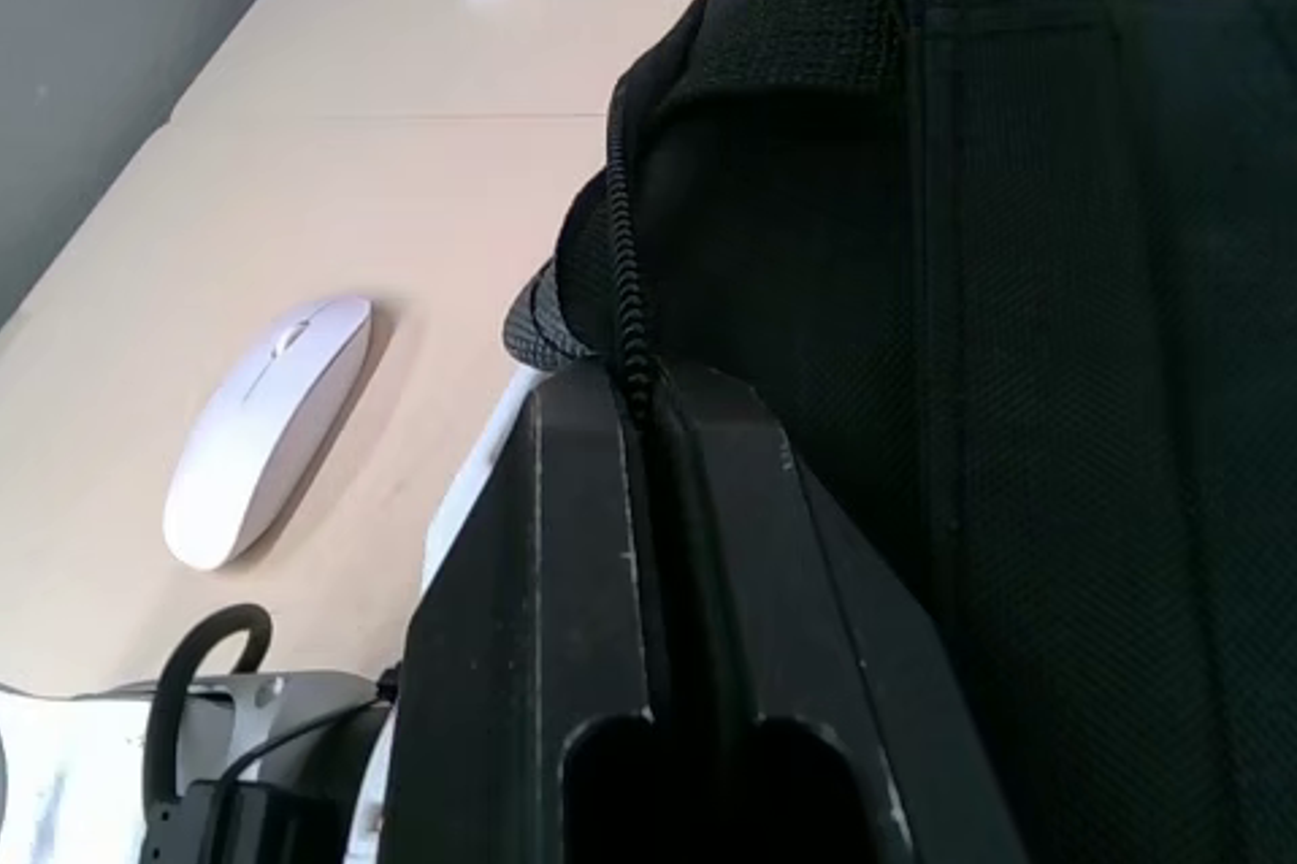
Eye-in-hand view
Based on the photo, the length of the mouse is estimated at 10.9 cm.
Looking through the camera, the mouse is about 36.5 cm away.
